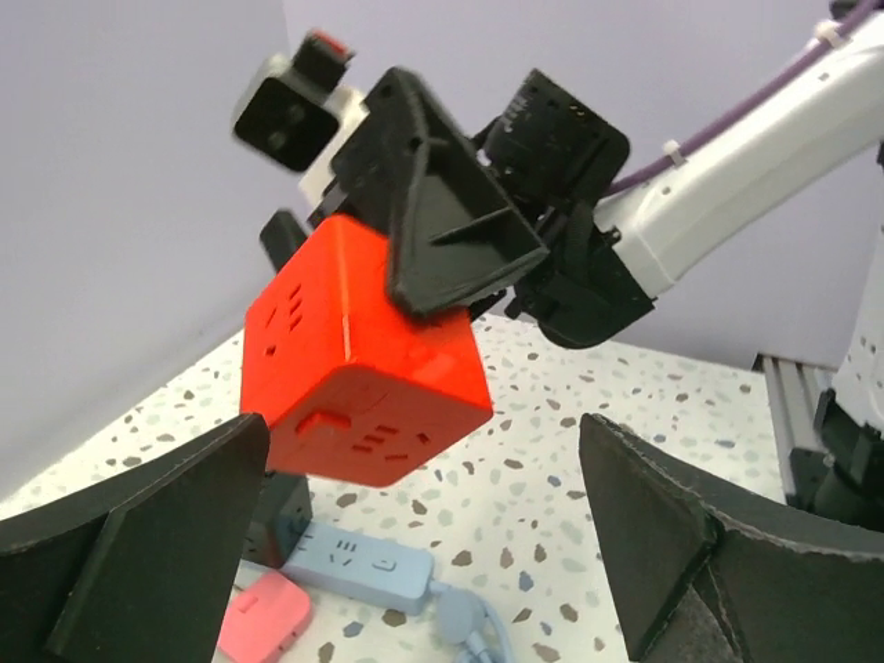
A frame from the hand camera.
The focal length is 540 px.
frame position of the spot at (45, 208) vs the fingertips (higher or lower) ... Higher.
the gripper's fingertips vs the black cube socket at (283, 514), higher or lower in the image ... Higher.
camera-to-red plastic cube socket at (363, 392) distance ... 148 millimetres.
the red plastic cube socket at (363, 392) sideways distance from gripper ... Left by 16 millimetres.
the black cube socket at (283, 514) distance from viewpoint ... 412 millimetres.
